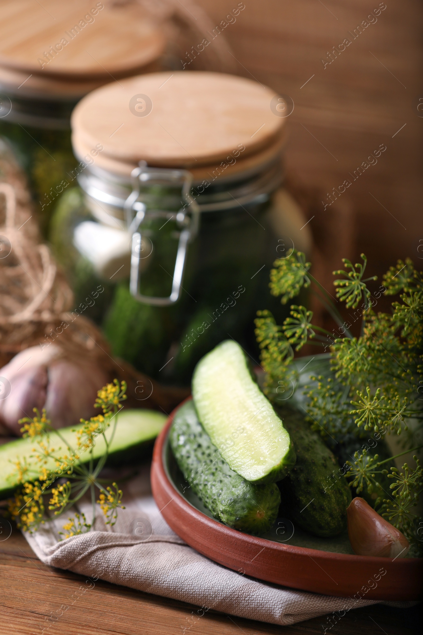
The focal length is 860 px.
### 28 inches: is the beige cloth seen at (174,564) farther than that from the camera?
no

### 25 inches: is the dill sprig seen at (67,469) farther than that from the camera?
no

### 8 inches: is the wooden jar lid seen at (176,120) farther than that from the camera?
yes

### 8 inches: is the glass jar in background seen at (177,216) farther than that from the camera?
yes

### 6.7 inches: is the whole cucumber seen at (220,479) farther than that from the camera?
yes

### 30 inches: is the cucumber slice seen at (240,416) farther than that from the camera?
no

